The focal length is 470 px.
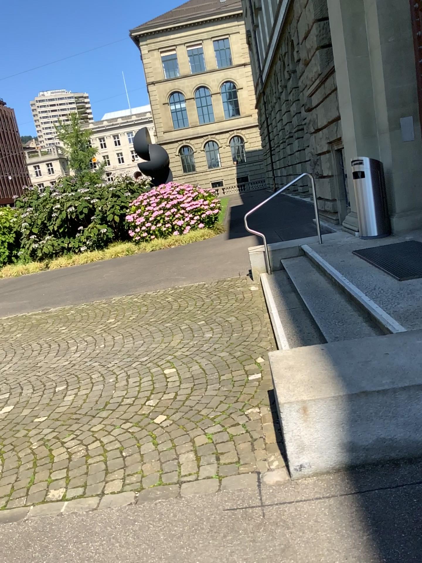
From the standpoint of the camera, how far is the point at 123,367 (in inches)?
167

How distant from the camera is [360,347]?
8.50 ft

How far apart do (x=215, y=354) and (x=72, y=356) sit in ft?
5.12

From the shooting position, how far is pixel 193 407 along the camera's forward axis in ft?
10.5

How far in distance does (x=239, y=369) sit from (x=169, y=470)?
1.28m

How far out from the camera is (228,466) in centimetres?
247

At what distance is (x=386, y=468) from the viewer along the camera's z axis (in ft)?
7.24

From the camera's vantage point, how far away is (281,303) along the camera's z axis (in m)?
4.83

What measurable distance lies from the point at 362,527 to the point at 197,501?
766mm

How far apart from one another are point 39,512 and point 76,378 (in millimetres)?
1762

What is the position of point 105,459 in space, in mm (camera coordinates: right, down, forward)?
(-615, 1085, 2744)

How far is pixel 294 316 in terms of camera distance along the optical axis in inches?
169

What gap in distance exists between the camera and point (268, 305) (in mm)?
4953

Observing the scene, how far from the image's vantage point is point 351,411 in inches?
87.7

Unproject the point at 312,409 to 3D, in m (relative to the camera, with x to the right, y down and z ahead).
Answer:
(0.49, 0.64, 2.23)

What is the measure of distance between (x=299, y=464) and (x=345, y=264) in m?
2.89

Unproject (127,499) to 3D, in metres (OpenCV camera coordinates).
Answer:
(-0.42, 1.13, 2.36)

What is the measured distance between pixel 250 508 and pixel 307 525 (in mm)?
285
